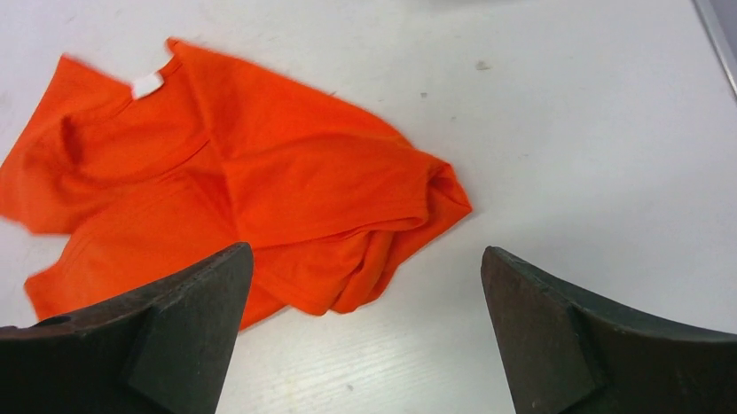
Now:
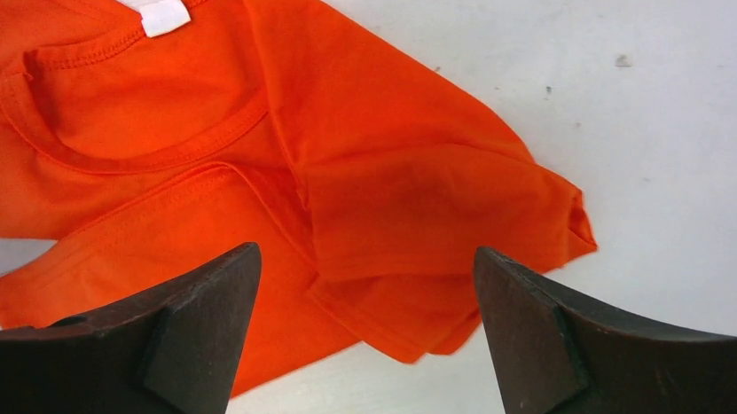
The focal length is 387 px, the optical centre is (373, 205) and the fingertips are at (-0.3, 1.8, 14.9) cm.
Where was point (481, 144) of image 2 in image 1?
[362, 138]
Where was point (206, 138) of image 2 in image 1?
[170, 158]
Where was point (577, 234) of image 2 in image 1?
[451, 199]
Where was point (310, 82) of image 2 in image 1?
[239, 111]
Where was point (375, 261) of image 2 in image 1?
[280, 232]
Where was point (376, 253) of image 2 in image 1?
[280, 224]
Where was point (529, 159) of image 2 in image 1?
[404, 145]
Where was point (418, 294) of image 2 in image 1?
[315, 256]
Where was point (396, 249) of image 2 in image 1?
[295, 220]
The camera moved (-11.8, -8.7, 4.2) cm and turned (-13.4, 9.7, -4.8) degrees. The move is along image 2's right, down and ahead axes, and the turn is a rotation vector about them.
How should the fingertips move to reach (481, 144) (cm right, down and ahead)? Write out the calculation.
In image 1: (362, 138)
Lens distortion: small
With the camera's turn undone = (362, 138) rotated by (13.4, -9.7, 4.8) degrees = (302, 33)
Disparity in x = 302 - 481 = -179 px
Pixels from centre = 302 - 373 = -71 px
Depth = (focal length · move right - pixels from centre · move ahead) / disparity = (387 · (-11.8) - (-71) · 4.2) / (-179) = (-4566.6 - (-298.2)) / (-179) = -4268.4 / (-179) = 23.8 cm
Right of the camera = (x - centre x) · depth / focal length = (481 - 373) · 23.8 / 387 = 6.6 cm
Down from the camera = (y - centre y) · depth / focal length = (144 - 205) · 23.8 / 387 = -3.8 cm
Offset = (right, down, depth) - fingertips = (6.6, -3.8, 23.8) - (-0.3, 1.8, 14.9) = (6.9, -5.6, 8.9) cm
Is that point where the fingertips would close? no
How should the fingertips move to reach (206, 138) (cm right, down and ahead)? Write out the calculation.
In image 1: (170, 158)
Lens distortion: small
With the camera's turn undone = (170, 158) rotated by (13.4, -9.7, 4.8) degrees = (69, 26)
Disparity in x = 69 - 206 = -137 px
Pixels from centre = 69 - 373 = -304 px
Depth = (focal length · move right - pixels from centre · move ahead) / disparity = (387 · (-11.8) - (-304) · 4.2) / (-137) = (-4566.6 - (-1276.8)) / (-137) = -3289.8 / (-137) = 24.0 cm
Right of the camera = (x - centre x) · depth / focal length = (206 - 373) · 24.0 / 387 = -10.4 cm
Down from the camera = (y - centre y) · depth / focal length = (138 - 205) · 24.0 / 387 = -4.2 cm
Offset = (right, down, depth) - fingertips = (-10.4, -4.2, 24.0) - (-0.3, 1.8, 14.9) = (-10.1, -6.0, 9.1) cm
Is that point where the fingertips would close? no
